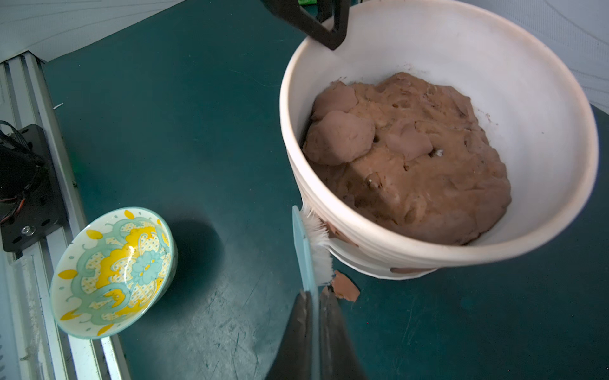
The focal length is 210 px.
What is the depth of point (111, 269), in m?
0.256
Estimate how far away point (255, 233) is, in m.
0.289
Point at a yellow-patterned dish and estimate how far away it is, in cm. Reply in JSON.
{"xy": [115, 269], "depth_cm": 25.8}
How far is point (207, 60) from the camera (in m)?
0.422
